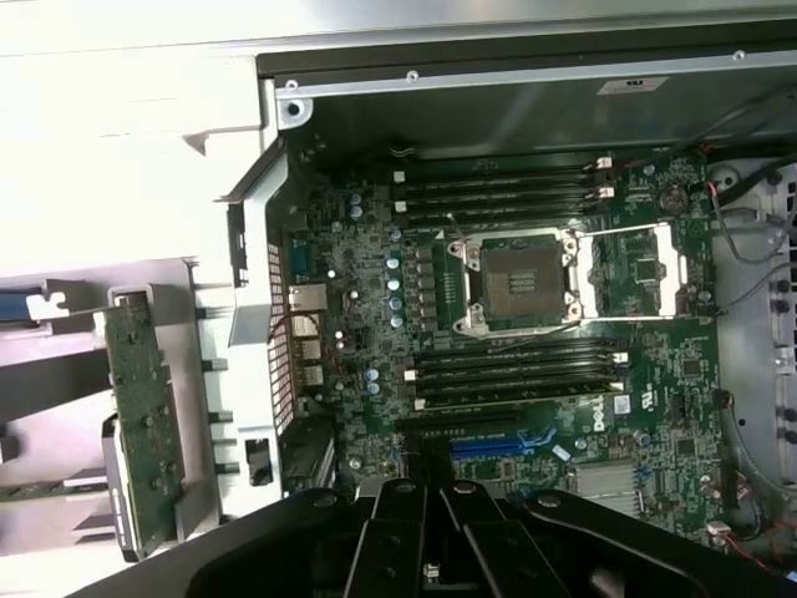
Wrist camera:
<question>If you kept only the pixel columns with index above width / 2, would the square processor socket at pixel (521, 279) still be visible? Format: JSON</question>
<answer>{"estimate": "yes"}</answer>
<question>If this photo were cropped to just its left half, would most of the square processor socket at pixel (521, 279) survive the crop? Format: JSON</question>
<answer>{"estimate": "no"}</answer>
